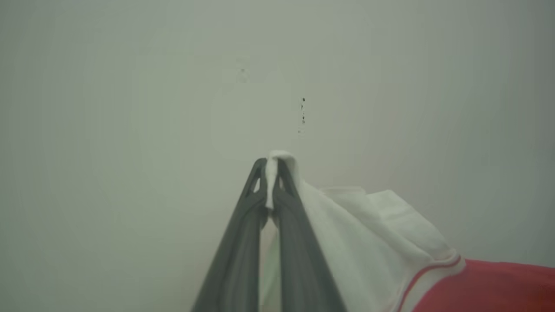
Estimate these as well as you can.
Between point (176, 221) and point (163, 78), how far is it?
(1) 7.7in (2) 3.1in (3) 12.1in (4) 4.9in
1
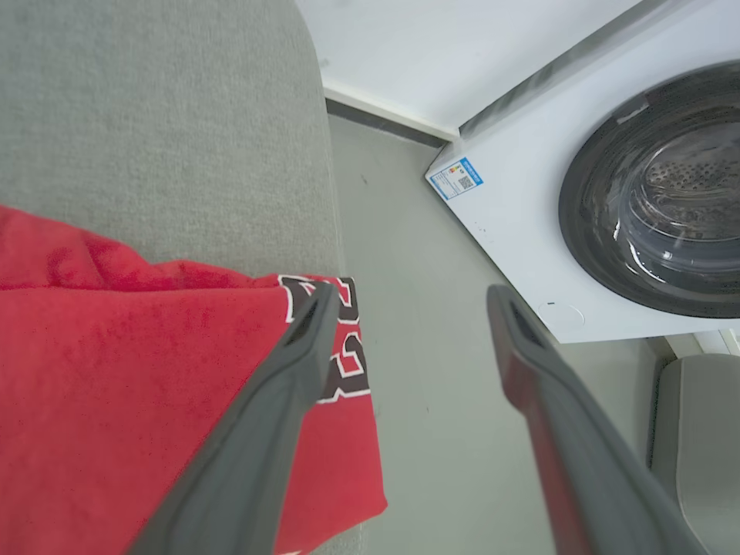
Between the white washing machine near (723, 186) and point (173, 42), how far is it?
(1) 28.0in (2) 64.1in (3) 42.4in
1
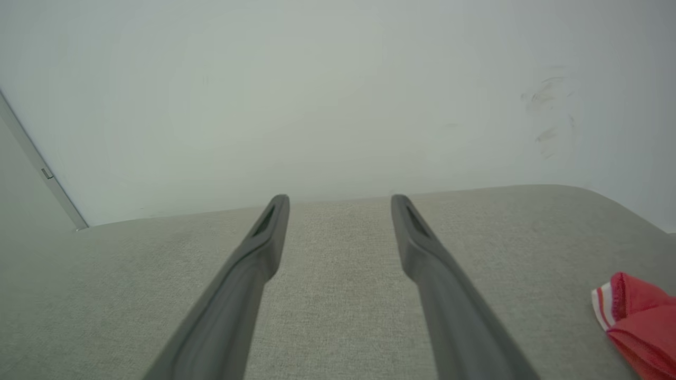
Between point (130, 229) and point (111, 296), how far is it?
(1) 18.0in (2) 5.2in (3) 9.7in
3
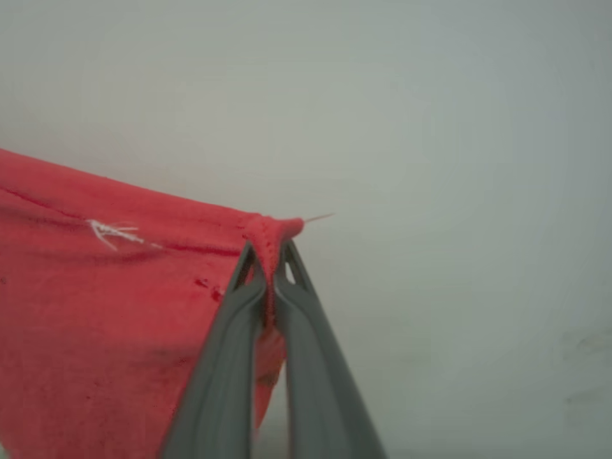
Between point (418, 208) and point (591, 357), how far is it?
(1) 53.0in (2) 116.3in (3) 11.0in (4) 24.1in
3
